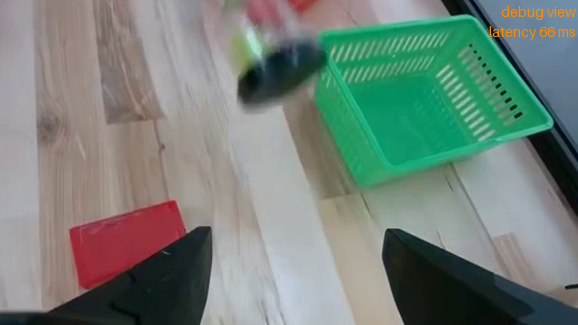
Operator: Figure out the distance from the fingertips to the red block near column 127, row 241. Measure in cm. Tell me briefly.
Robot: My estimate: 13.2 cm.
